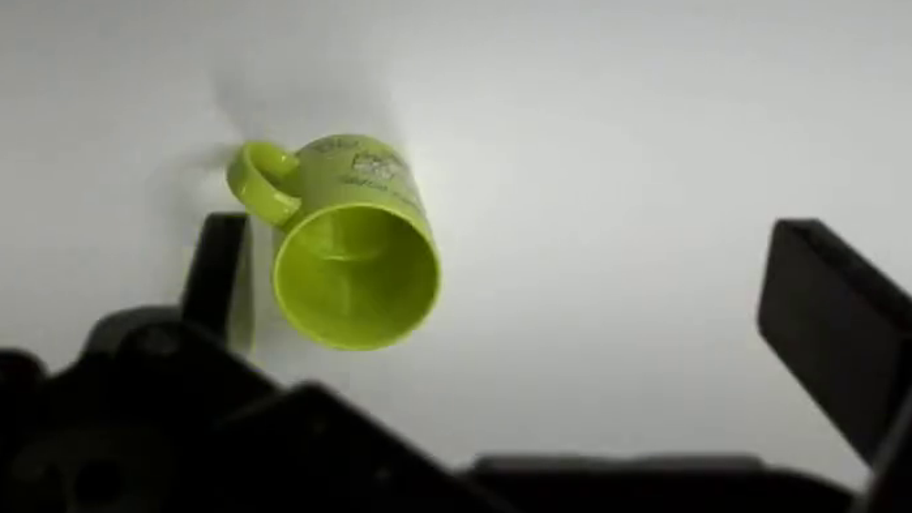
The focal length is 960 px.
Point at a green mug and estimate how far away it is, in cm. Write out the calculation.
Pixel: (332, 192)
Edges: (306, 146), (388, 344)
Span in the image = sqrt((388 - 306)^2 + (344 - 146)^2) = 214 px
Actual span ≈ 11.7 cm
Depth = focal length * actual span / span in the image = 960 * 11.7 / 214 = 52.5 cm
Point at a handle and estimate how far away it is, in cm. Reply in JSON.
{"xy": [261, 162], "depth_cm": 52.8}
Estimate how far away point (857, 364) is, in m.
0.13
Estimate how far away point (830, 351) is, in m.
0.14
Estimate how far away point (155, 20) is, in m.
0.52
